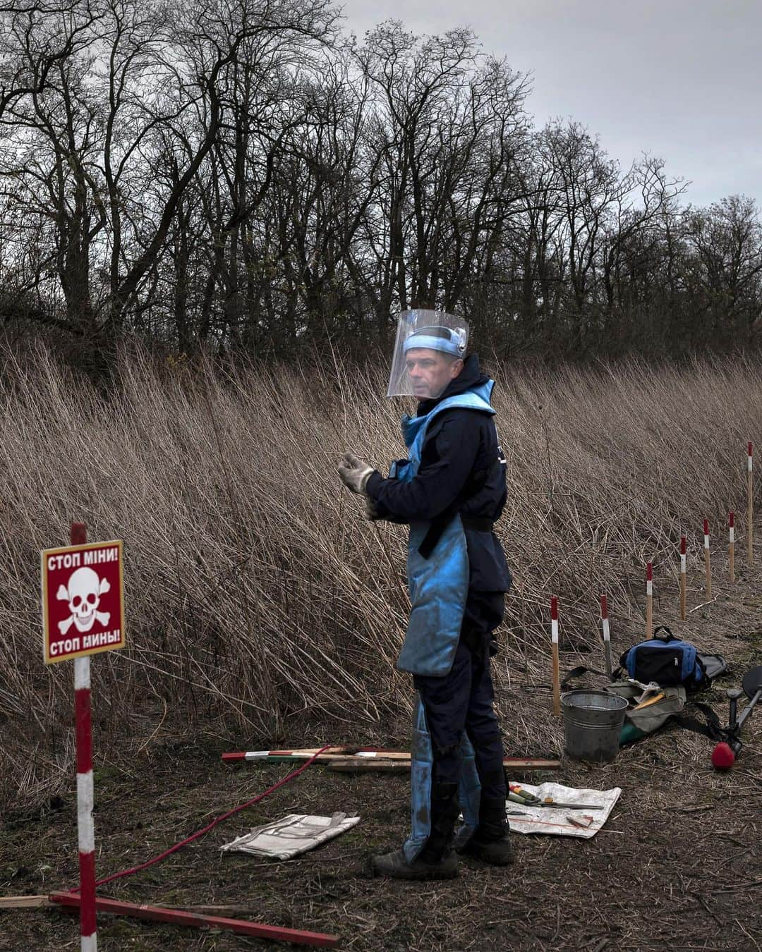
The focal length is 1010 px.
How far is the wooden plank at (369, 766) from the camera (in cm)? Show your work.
Opposite edges: (327, 765), (411, 766)
Physical size: about 33.8 cm
Size in the image = sqrt((411 - 327)^2 + (766 - 765)^2) = 84 px
Depth = focal length * physical size / size in the image = 1010 * 33.8 / 84 = 406.4 cm
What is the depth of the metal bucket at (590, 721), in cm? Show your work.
Opposite edges: (593, 689), (593, 763)
Physical size: about 30.9 cm
Size in the image = 763 - 689 = 74 px
Depth = focal length * physical size / size in the image = 1010 * 30.9 / 74 = 421.7 cm
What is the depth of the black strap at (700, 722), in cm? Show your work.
Opposite edges: (675, 716), (727, 738)
Physical size: about 25.3 cm
Size in the image = sqrt((727 - 675)^2 + (738 - 716)^2) = 56 px
Depth = focal length * physical size / size in the image = 1010 * 25.3 / 56 = 456.3 cm
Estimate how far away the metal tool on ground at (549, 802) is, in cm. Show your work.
Opposite edges: (509, 786), (601, 809)
Physical size: about 35.9 cm
Size in the image = sqrt((601 - 509)^2 + (809 - 786)^2) = 95 px
Depth = focal length * physical size / size in the image = 1010 * 35.9 / 95 = 381.7 cm
